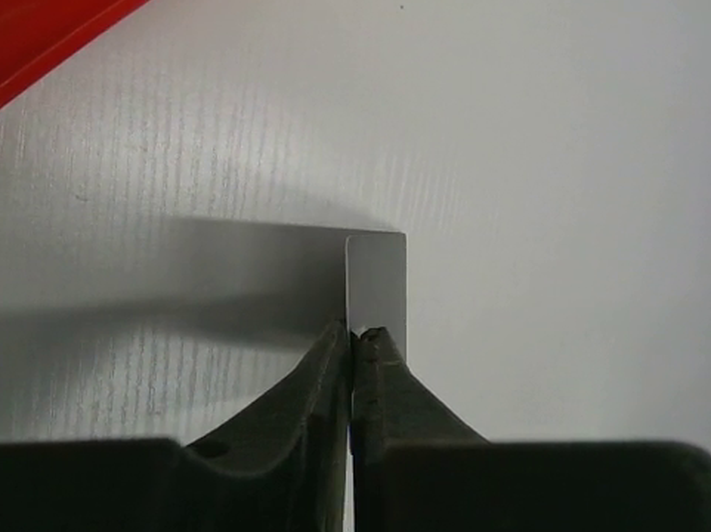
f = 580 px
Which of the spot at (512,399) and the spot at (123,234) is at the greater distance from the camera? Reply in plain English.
The spot at (512,399), I'd say.

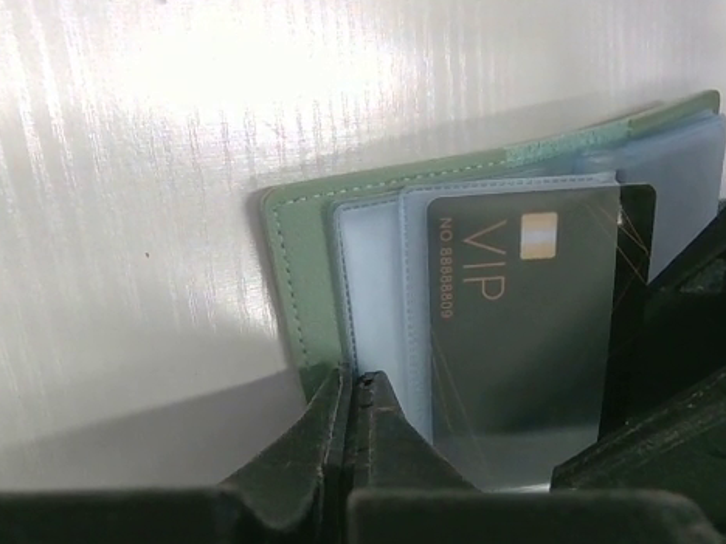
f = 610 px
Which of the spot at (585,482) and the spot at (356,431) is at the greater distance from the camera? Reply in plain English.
The spot at (585,482), I'd say.

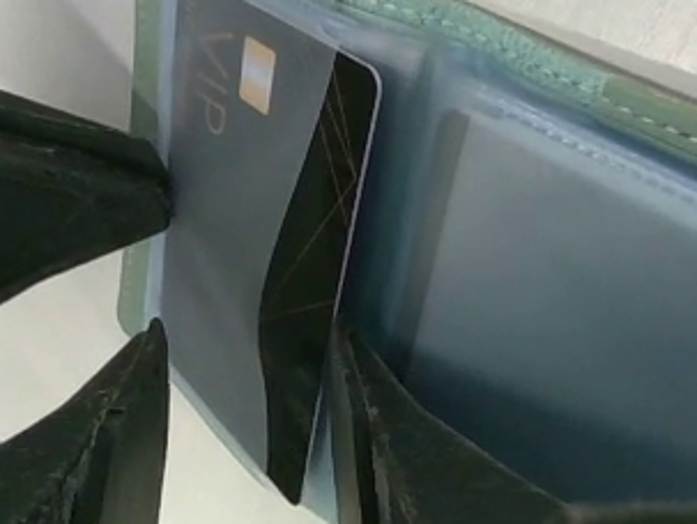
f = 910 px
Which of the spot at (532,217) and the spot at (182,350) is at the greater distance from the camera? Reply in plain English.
The spot at (182,350), I'd say.

